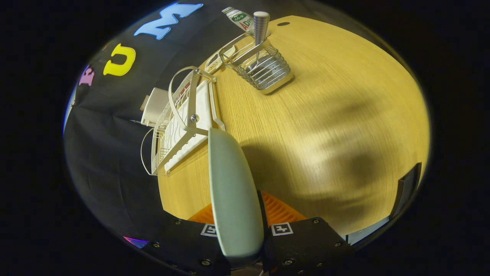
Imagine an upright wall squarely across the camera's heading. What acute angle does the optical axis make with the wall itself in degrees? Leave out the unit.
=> 44
